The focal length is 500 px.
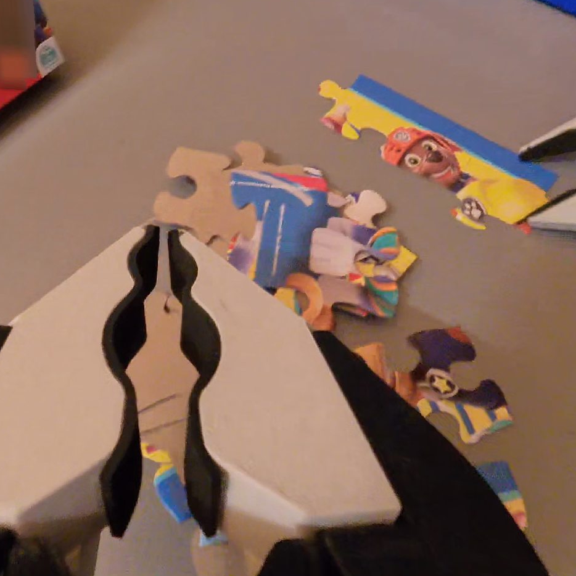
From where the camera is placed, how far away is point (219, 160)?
0.771 feet

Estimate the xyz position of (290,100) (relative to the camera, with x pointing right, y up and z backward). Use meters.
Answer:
(-0.002, 0.103, -0.278)

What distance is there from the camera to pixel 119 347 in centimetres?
9.2

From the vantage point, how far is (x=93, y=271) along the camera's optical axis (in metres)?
0.106

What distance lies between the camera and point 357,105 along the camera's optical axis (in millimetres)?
287

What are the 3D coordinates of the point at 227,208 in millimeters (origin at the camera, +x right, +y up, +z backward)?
(-29, 36, -221)

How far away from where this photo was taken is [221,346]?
9.3cm

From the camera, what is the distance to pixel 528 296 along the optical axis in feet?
0.840

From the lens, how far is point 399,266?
0.235 metres

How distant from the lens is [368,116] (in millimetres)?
284

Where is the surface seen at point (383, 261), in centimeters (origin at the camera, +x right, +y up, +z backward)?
(3.8, 1.2, -23.3)

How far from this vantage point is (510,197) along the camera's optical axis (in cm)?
28.0
